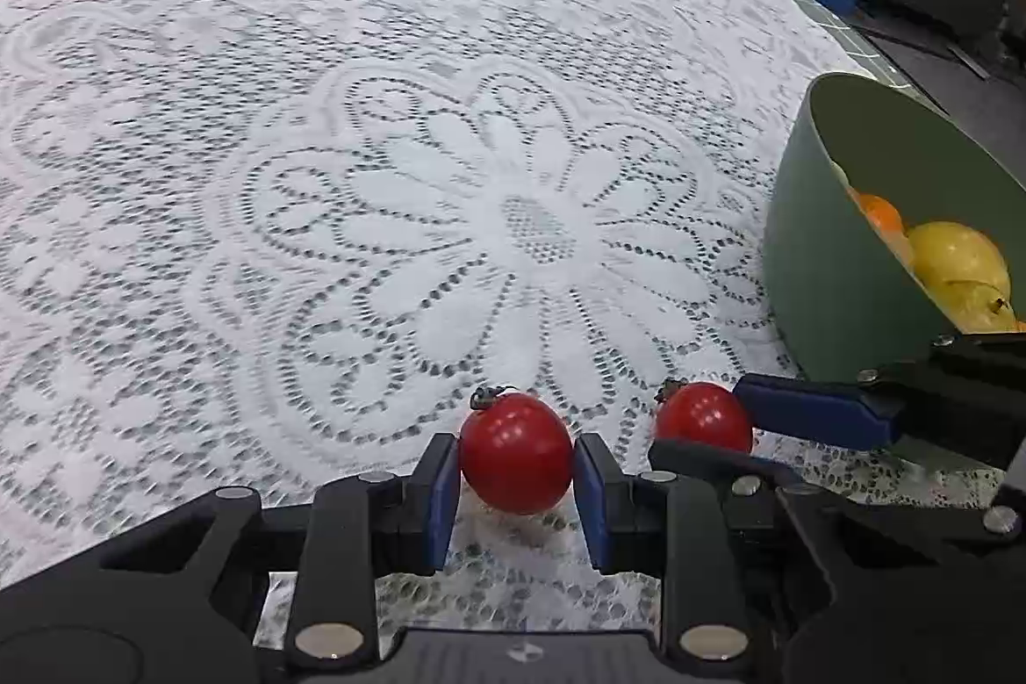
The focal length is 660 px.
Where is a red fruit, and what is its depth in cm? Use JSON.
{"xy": [518, 447], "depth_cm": 14.7}
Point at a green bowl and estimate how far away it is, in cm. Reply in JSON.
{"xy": [844, 300], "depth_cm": 20.5}
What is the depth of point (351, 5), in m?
0.338
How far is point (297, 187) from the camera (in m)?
0.241
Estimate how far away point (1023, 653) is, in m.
0.046
